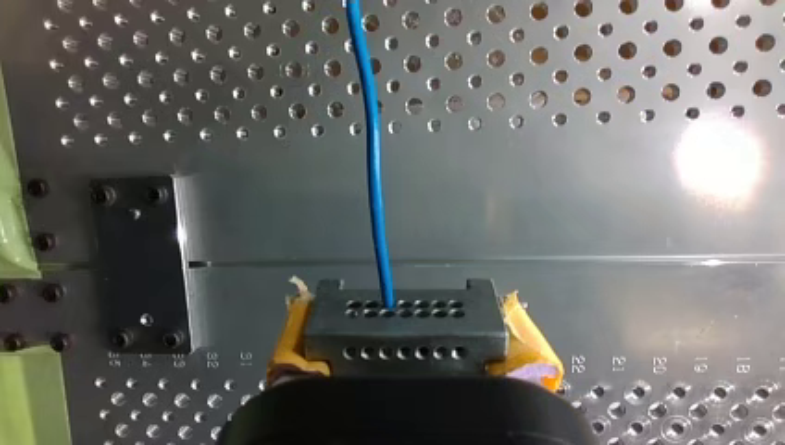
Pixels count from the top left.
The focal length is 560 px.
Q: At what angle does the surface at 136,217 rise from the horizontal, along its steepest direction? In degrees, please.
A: 1
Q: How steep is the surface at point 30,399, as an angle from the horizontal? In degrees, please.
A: 2
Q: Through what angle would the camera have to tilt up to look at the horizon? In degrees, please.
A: 79
